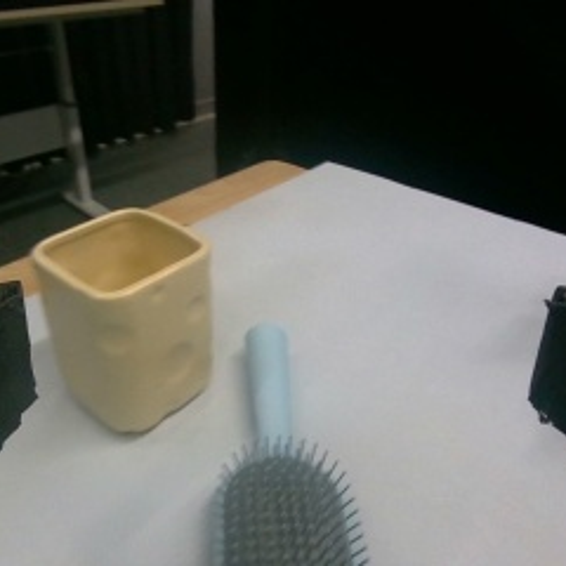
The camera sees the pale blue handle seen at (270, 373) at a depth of 33.7 cm.
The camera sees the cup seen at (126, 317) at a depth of 26.6 cm.
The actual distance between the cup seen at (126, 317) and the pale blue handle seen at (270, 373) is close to 11.5 cm.
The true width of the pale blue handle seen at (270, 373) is 2.5 cm.
